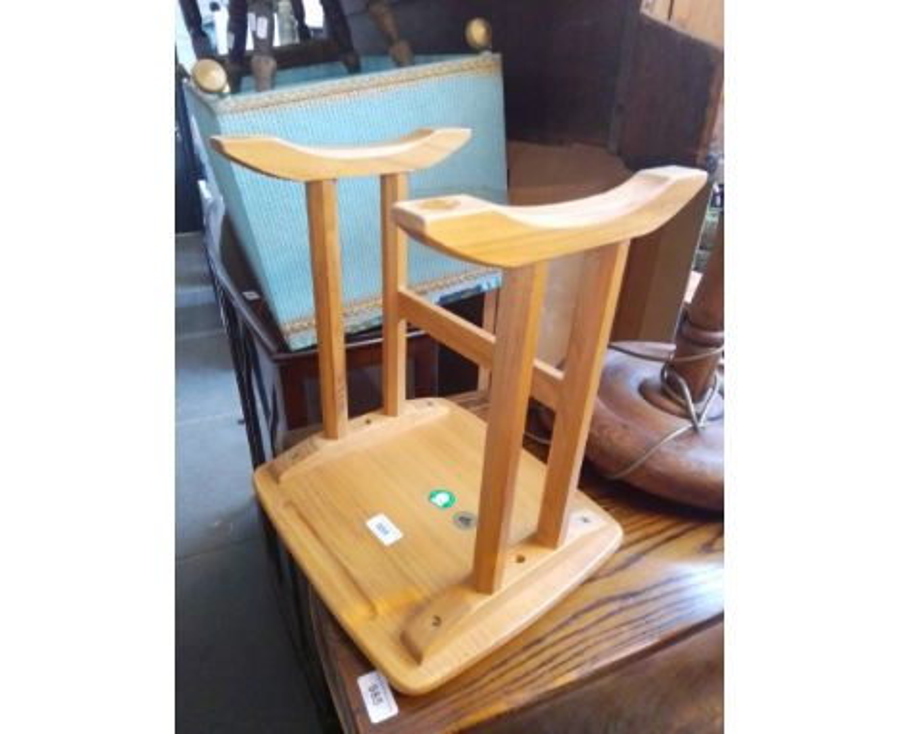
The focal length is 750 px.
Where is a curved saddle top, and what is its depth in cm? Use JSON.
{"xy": [550, 220], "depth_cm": 63.0}
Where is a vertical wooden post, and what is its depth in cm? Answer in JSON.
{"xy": [506, 417], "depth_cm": 72.8}
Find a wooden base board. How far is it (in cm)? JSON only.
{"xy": [431, 544], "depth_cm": 90.6}
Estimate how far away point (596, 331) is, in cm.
76.0
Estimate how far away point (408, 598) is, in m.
0.837
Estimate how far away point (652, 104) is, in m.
1.003
